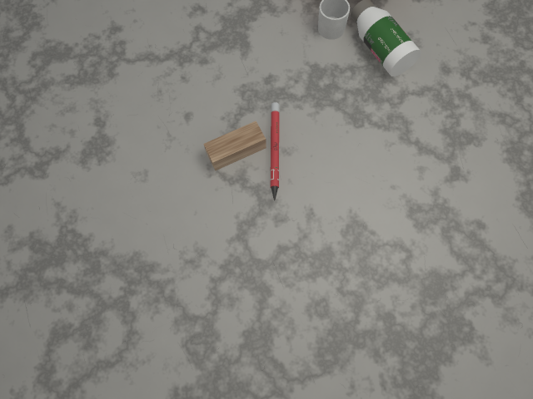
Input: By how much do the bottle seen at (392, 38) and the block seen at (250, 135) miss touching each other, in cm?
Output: 17 centimeters.
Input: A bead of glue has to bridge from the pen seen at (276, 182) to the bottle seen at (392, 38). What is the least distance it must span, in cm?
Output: 13 centimeters.
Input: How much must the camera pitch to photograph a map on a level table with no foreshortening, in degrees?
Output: 20 degrees.
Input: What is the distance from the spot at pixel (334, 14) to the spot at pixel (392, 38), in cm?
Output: 10 centimeters.
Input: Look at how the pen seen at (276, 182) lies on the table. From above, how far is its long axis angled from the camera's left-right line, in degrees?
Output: 89 degrees.
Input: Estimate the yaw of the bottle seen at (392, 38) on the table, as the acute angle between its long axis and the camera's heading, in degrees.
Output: 27 degrees.
